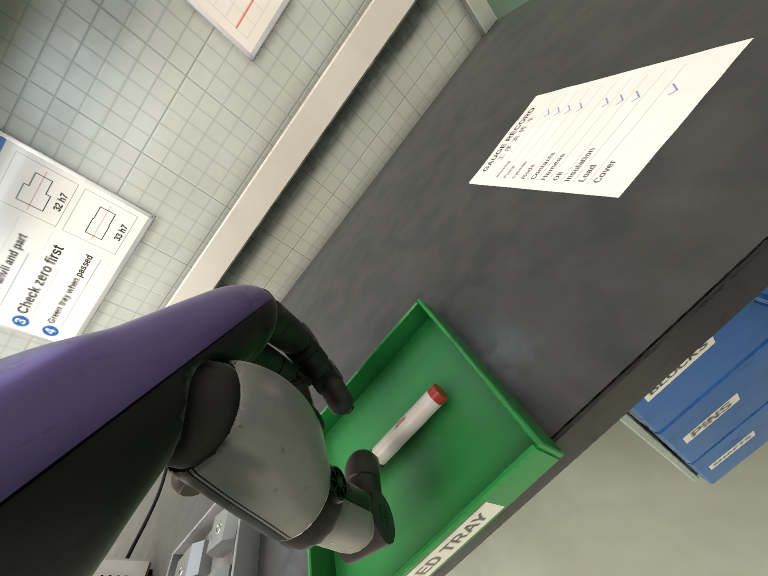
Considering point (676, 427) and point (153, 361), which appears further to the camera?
point (676, 427)

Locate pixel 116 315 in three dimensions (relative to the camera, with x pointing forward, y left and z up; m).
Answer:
(0.762, 0.704, -0.072)

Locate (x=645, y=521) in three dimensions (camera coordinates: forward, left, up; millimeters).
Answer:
(695, -627, -560)

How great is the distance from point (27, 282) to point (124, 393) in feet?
3.15

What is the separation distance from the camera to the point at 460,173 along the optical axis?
17.80 inches

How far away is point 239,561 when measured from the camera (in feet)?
1.07

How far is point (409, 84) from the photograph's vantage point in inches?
28.66

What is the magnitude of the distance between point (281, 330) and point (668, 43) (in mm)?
446

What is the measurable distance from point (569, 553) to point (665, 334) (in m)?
0.95

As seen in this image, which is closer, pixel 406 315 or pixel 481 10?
pixel 406 315

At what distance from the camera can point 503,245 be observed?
304 millimetres

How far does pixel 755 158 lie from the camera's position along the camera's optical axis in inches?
7.13

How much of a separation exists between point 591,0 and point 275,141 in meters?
0.63

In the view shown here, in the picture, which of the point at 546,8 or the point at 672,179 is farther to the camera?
the point at 546,8

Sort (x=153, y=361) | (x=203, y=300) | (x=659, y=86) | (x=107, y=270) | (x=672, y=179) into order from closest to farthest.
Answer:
(x=153, y=361) < (x=203, y=300) < (x=672, y=179) < (x=659, y=86) < (x=107, y=270)

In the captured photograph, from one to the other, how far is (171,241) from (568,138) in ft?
2.76

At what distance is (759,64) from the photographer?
0.21m

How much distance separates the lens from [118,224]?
0.68 m

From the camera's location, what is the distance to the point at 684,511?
0.66 m

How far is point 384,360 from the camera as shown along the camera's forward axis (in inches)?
13.23

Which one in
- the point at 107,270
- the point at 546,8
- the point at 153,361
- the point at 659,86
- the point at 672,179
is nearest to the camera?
the point at 153,361

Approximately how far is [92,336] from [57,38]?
2.713ft

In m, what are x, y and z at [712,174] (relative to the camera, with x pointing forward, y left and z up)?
(0.194, -0.220, 0.076)
